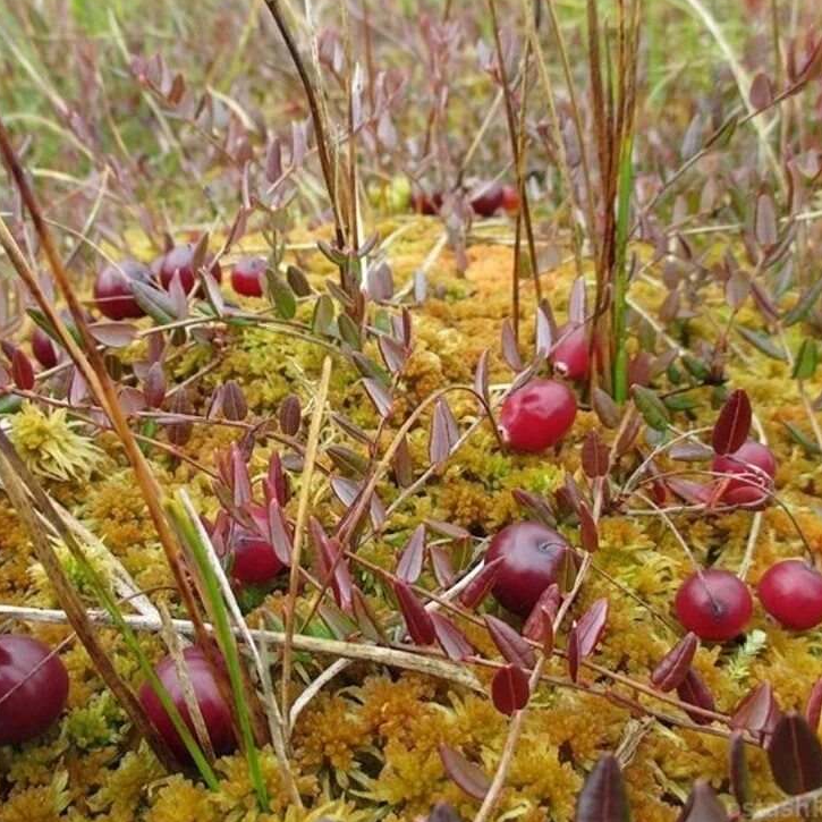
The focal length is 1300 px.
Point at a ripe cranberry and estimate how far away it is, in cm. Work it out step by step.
Location: (201, 695)
Endpoints: (172, 657), (217, 754)
Span in pixels = √((217 - 172)² + (754 - 657)²) = 107 px
Physical span ≈ 1.4 cm
Distance = focal length × physical span / span in pixels = 1300 × 1.4 / 107 = 17.0 cm
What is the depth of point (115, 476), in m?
0.21
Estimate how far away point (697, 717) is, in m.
0.17
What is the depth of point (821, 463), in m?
0.22
